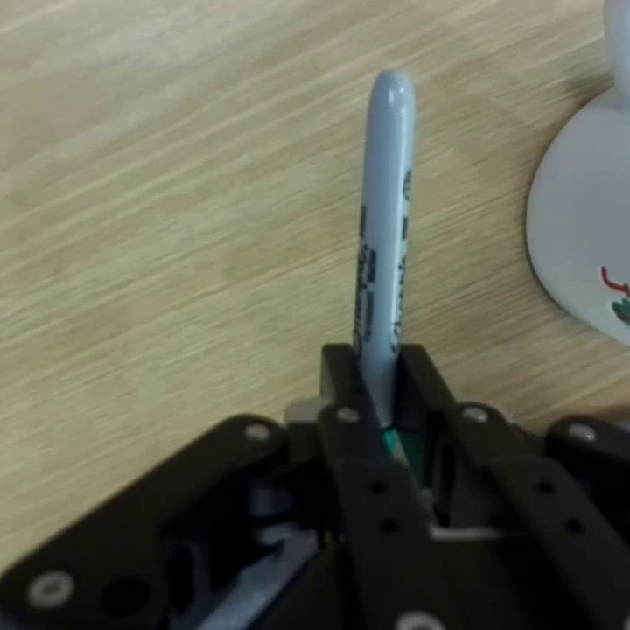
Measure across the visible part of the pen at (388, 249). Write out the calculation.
Real span ≈ 1.1 cm
Edges: (360, 248), (405, 251)
Span in the image = √((405 - 360)² + (251 - 248)²) = 45 px
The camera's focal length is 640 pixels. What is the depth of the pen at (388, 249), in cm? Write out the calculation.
Distance from the camera = focal length · real span / span in the image = 640 · 1.1 / 45 = 15.6 cm
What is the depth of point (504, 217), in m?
0.241
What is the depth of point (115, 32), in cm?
21.0
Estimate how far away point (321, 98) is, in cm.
22.2
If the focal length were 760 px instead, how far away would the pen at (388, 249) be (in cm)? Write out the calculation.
Distance from the camera = focal length · real span / span in the image = 760 · 1.1 / 45 = 18.6 cm
